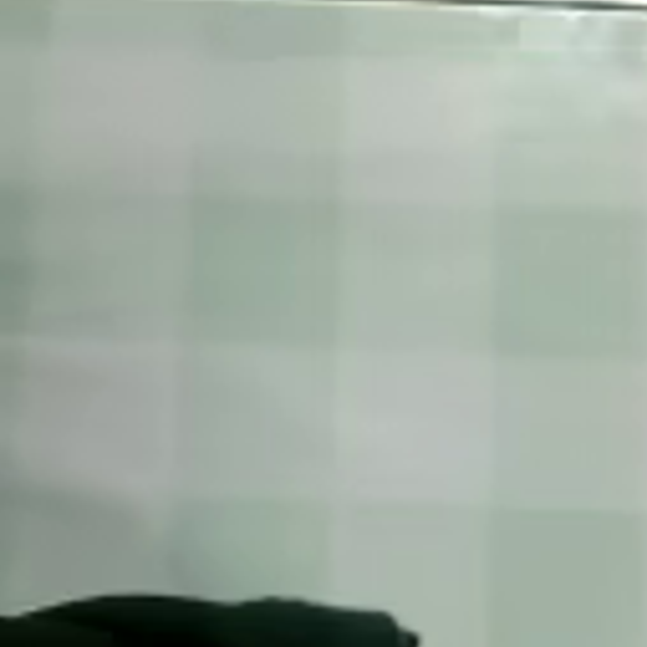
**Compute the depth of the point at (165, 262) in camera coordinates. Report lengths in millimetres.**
308 mm

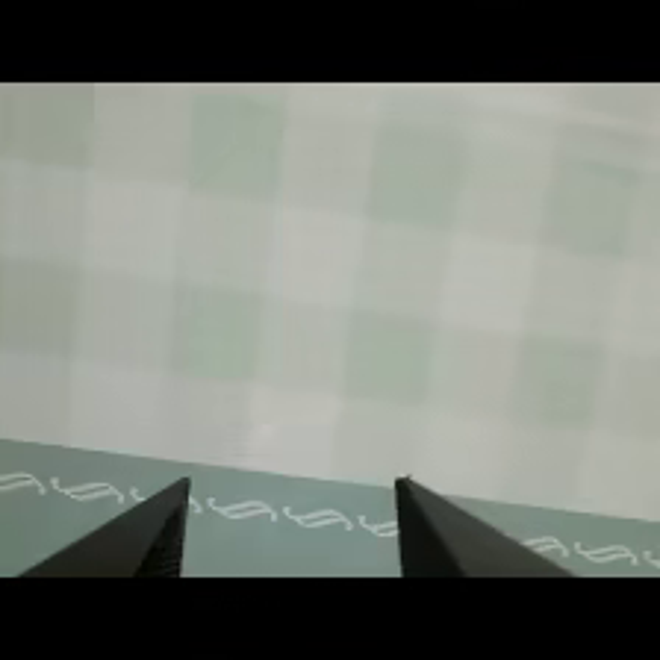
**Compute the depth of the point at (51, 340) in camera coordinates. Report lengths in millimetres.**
299 mm

